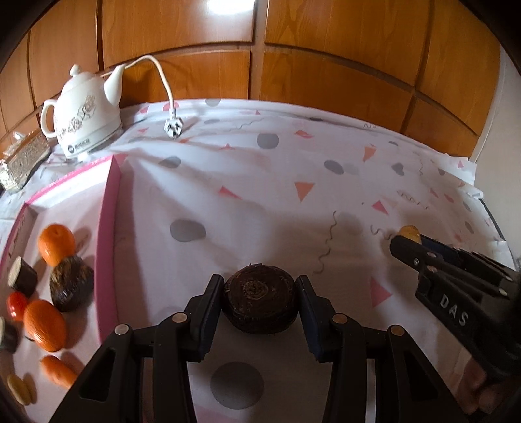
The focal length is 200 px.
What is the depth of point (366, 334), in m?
0.068
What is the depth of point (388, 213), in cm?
21.1
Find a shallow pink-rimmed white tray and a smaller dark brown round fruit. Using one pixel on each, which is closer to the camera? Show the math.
Shallow pink-rimmed white tray: at (93, 196), depth ≈ 18.0 cm
Smaller dark brown round fruit: at (259, 301), depth ≈ 9.9 cm
Depths: 9.9 < 18.0
Closer to the camera: smaller dark brown round fruit
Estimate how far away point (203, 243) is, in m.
0.154
